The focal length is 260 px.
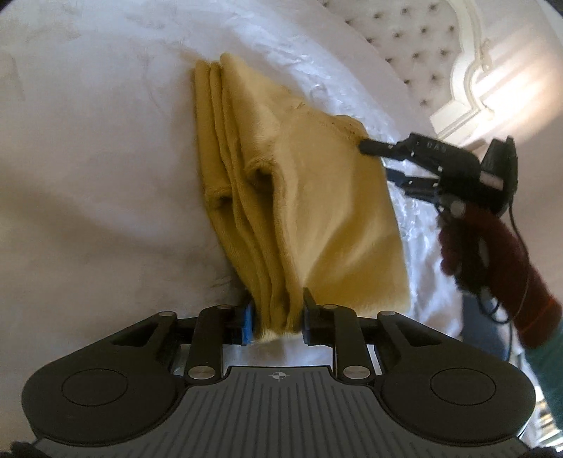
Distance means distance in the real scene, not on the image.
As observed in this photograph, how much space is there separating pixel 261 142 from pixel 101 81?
11.6 cm

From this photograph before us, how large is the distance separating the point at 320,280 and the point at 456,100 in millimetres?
1511

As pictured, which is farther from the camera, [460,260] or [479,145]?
[479,145]

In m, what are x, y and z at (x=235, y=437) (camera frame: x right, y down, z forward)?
(-0.009, 0.041, 0.042)

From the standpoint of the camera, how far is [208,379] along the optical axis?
0.060m

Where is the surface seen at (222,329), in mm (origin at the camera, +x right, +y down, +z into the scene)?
(-20, 32, 86)

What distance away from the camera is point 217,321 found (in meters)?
0.087

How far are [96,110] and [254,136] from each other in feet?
0.317

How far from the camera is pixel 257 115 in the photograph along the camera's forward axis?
141 millimetres

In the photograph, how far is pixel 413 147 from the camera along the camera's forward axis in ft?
0.732

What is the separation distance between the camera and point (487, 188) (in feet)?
0.705

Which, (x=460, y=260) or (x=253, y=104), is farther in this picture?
(x=460, y=260)

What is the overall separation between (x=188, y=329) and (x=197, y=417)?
4.3 cm

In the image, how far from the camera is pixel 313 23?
684 mm

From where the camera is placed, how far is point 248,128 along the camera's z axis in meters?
0.137

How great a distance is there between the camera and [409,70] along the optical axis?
104.1 cm

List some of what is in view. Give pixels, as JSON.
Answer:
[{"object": "folded cloth", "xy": [317, 211]}, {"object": "glove", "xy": [493, 254]}]

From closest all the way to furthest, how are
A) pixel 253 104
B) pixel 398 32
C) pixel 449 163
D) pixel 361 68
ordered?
pixel 253 104, pixel 449 163, pixel 361 68, pixel 398 32
